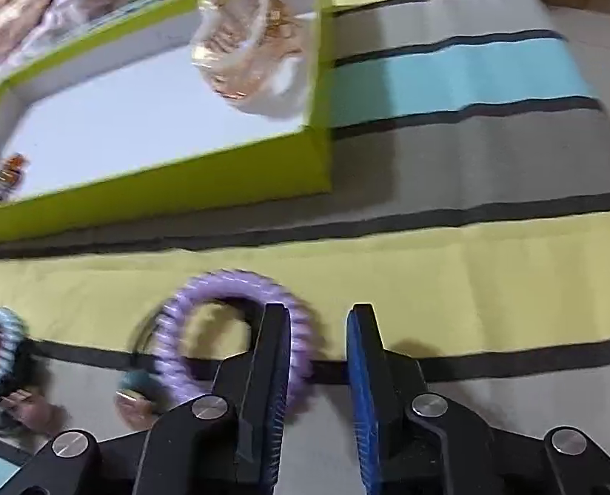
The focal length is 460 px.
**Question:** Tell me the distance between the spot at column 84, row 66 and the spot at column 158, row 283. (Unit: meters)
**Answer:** Approximately 0.214 meters

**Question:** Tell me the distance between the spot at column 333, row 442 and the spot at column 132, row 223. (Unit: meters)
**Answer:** Approximately 0.133 meters

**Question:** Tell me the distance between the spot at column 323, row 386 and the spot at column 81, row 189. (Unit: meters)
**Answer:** Approximately 0.125 meters

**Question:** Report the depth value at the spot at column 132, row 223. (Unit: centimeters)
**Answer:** Approximately 19.8 centimeters

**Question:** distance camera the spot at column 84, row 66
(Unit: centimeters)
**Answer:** Approximately 29.0 centimeters

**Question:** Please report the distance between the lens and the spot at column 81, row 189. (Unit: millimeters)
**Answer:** Approximately 174 millimeters

